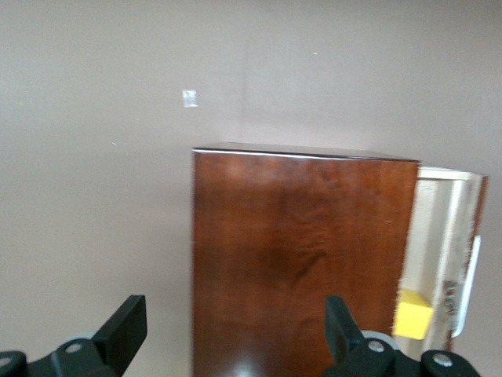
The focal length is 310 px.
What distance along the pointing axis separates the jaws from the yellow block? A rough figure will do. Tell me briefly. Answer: 236 mm forward.
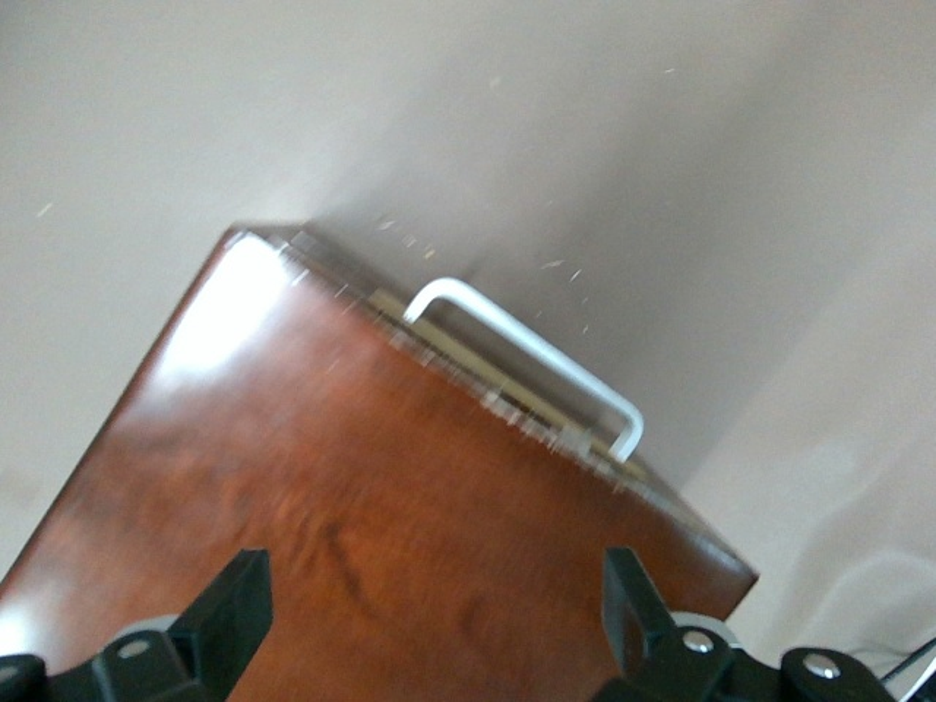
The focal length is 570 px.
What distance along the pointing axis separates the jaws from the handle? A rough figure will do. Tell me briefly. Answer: 320 mm forward.
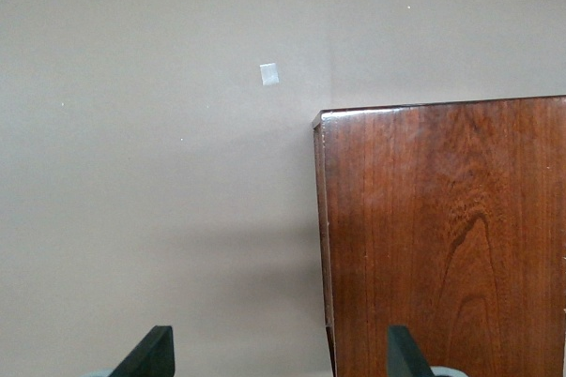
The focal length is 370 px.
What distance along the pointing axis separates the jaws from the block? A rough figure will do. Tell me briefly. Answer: 210 mm forward.
